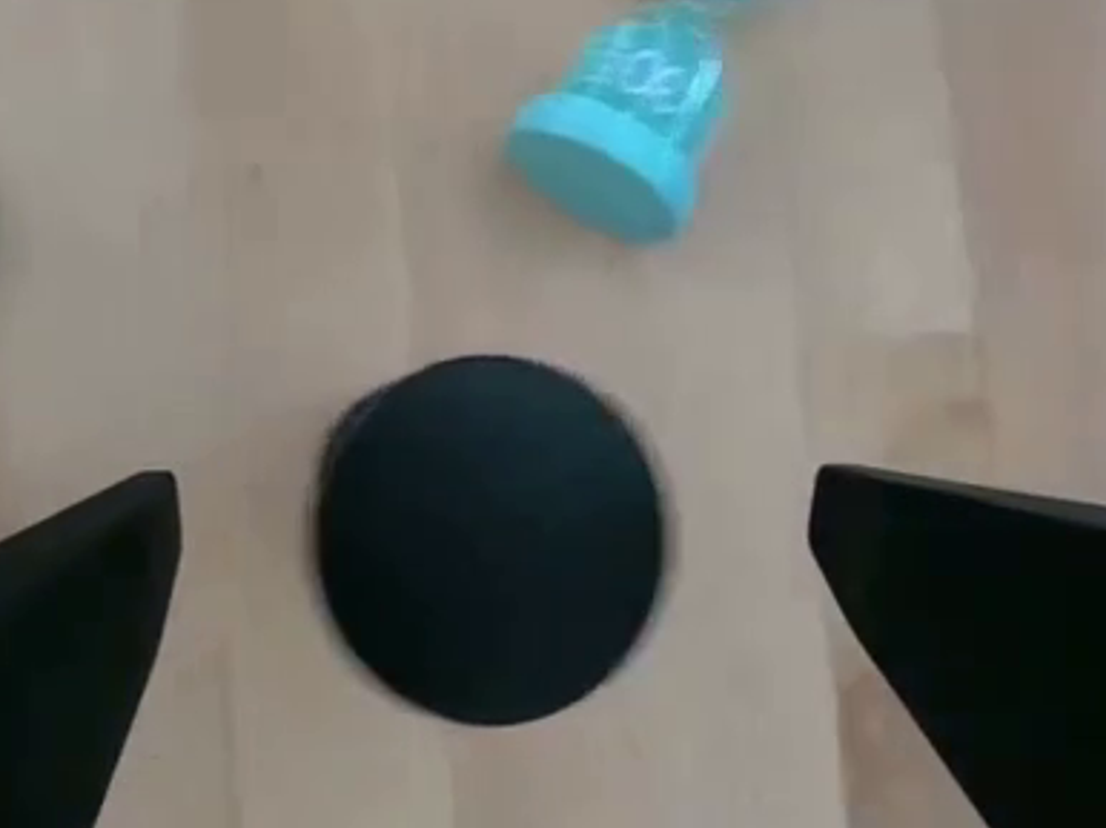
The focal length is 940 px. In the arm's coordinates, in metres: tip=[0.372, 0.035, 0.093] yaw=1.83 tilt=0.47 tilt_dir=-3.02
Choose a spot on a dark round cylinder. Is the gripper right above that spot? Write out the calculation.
Dark round cylinder: at (491, 525)
Spot straight below the gripper: (500, 511)
Error right in the picture ~ -0.001 m
Error up in the picture ~ -0.002 m
Picture right, in the arm's axes = (cos(yaw), sin(yaw)) = (cos(1.83), sin(1.83)) = (-0.256, 0.967)
Picture up, in the arm's axes = (-sin(yaw), cos(yaw)) = (-0.967, -0.256)
Move = error right * picture right + error up * picture up = -0.001 * (-0.256, 0.967) + (-0.002) * (-0.967, -0.256) = (0.002, 0.000) m
Goal = tip + move = (0.372, 0.035) + (0.002, 0.000) = (0.374, 0.035) m
Length of the move = sqrt(0.002**2 + 0.000**2) = 0.002 m
Lined up (within 0.02 m)? 0.002 < 0.02, so yes
